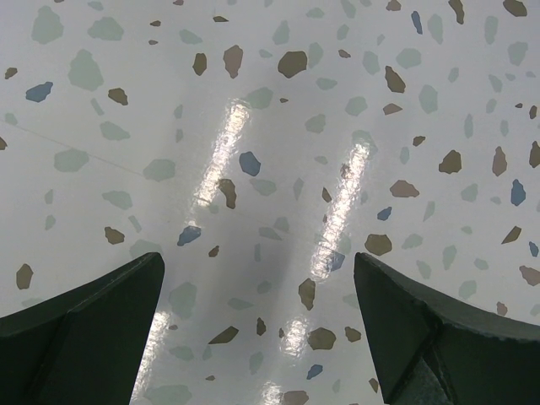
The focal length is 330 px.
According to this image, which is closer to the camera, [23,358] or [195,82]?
[23,358]

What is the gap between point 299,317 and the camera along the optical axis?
206 millimetres

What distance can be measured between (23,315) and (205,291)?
0.121m

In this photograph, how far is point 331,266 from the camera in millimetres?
210

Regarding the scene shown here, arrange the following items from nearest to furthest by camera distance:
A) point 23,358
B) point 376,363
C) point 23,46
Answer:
point 23,358 < point 376,363 < point 23,46

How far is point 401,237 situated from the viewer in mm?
218

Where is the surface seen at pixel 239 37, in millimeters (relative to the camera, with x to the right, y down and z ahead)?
(-23, -105, 206)

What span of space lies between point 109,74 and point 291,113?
11.1cm

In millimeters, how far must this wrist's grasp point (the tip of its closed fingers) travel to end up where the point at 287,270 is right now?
62

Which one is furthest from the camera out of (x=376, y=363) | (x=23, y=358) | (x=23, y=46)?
(x=23, y=46)

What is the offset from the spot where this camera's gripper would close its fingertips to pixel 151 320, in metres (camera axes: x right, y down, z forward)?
(-0.043, 0.023, -0.014)

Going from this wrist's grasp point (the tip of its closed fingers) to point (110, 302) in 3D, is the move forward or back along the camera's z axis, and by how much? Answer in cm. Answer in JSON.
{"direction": "back", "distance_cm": 4.9}

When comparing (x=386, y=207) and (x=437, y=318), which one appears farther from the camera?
(x=386, y=207)

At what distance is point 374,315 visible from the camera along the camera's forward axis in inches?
4.73

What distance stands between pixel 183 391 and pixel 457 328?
6.96 inches

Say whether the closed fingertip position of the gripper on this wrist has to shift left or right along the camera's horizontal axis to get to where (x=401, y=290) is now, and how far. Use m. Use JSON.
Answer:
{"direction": "right", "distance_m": 0.046}

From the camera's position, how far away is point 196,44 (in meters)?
0.201

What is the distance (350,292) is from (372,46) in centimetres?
16.4

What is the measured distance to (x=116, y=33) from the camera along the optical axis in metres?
0.194

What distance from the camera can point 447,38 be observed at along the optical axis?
0.751ft

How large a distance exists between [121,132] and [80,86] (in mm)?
35

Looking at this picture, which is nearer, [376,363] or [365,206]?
[376,363]

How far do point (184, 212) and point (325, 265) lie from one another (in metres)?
0.094

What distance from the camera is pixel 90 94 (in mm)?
191

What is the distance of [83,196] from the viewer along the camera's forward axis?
0.188 meters

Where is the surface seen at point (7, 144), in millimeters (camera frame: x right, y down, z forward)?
(-151, -34, 183)

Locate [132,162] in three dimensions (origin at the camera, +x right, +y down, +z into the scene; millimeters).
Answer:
(-85, -25, 193)
